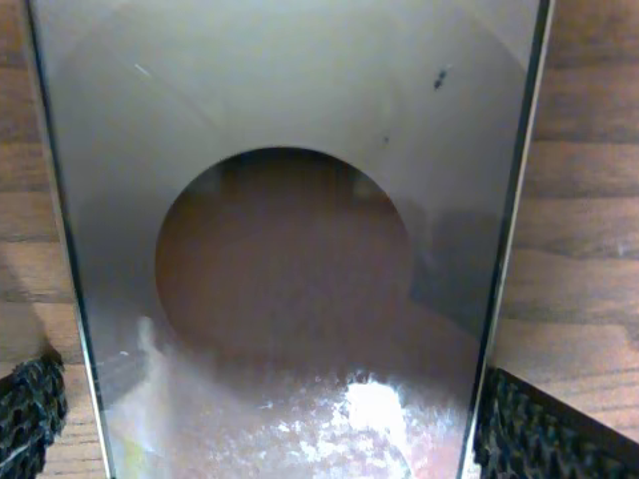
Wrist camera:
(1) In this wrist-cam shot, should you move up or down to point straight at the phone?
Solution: up
